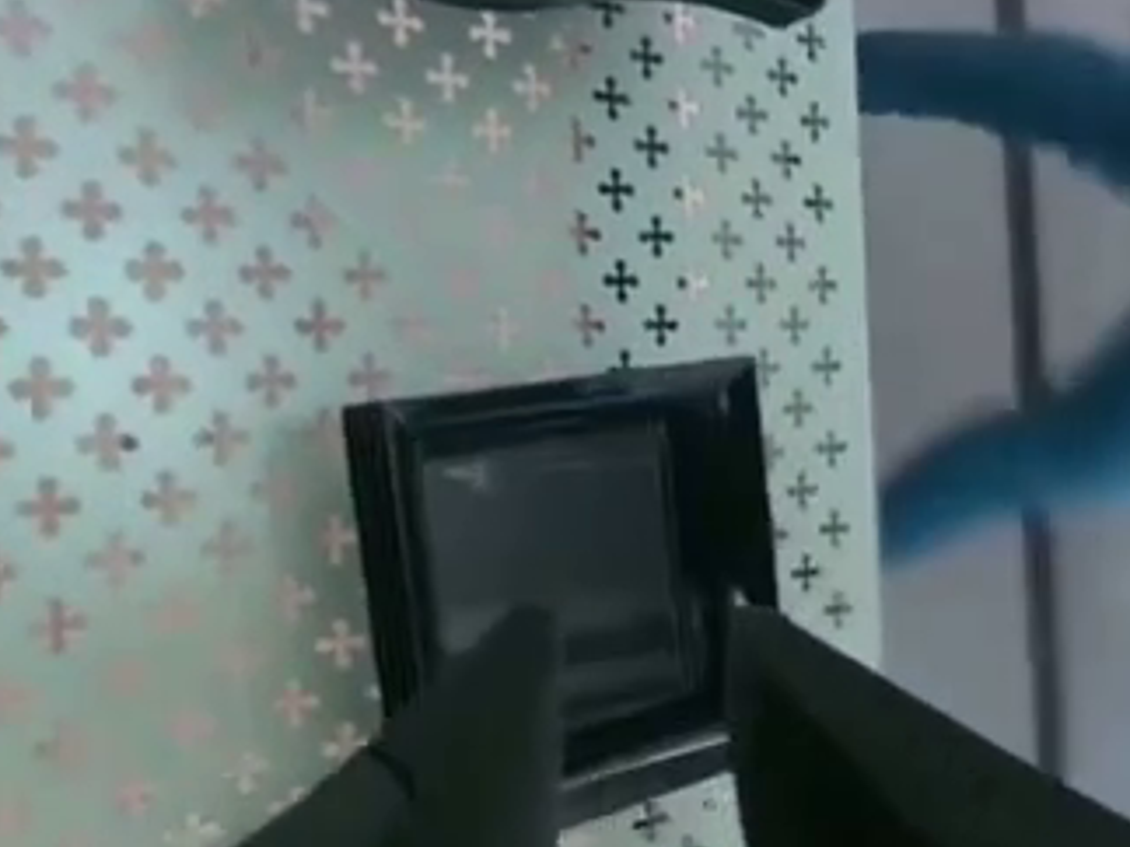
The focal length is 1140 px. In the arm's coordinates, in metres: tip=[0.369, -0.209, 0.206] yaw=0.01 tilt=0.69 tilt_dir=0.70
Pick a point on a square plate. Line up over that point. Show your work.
Square plate: pixel (554, 565)
Where the gripper would land: (411, 619)
Gap right in the picture ≈ 0.021 m
Gap up in the picture ≈ 0.008 m
Picture right, in the arm's axes = (cos(yaw), sin(yaw)) = (cos(0.01), sin(0.01)) = (1.000, 0.010)
Picture up, in the arm's axes = (-sin(yaw), cos(yaw)) = (-0.010, 1.000)
Move = gap right × picture right + gap up × picture up = 0.021 × (1.000, 0.010) + 0.008 × (-0.010, 1.000) = (0.021, 0.008) m
New position = tip + move = (0.369, -0.209) + (0.021, 0.008) = (0.390, -0.201) m
Length of the move = √(0.021² + 0.008²) = 0.022 m
Lined up before the move (within 0.02 m)? 0.022 ≥ 0.02, so no
